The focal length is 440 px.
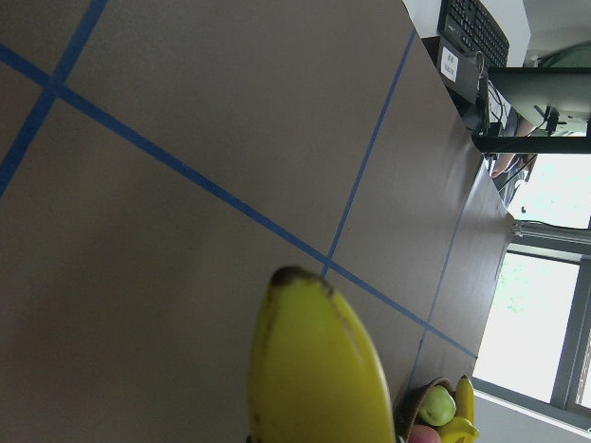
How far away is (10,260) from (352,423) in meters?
0.302

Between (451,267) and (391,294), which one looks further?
(451,267)

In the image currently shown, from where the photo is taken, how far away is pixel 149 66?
369 mm

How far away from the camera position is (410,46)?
68.7 cm

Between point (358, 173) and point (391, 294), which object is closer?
point (358, 173)

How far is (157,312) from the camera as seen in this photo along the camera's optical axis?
1.342ft

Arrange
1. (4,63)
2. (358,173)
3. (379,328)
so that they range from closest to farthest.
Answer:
(4,63) < (358,173) < (379,328)

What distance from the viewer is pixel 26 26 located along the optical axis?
0.976ft

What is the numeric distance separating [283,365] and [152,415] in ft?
1.242

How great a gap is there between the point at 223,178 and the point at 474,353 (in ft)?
3.210

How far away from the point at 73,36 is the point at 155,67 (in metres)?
0.068

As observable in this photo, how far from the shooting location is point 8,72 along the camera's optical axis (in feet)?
0.963

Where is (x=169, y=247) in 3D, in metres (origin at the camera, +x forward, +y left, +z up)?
(0.409, 0.117, -0.024)

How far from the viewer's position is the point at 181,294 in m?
0.426

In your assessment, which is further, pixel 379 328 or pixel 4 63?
pixel 379 328

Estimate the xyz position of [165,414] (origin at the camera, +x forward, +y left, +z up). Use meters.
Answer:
(0.432, 0.128, -0.189)

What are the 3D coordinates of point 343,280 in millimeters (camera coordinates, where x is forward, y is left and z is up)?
(639, -70, -85)

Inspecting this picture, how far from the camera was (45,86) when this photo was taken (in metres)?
0.312

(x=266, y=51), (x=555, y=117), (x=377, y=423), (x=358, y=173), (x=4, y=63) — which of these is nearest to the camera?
(x=377, y=423)

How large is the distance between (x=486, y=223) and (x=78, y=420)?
3.206 feet

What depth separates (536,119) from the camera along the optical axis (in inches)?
41.23

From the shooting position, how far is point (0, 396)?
317 millimetres

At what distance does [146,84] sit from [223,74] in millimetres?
84
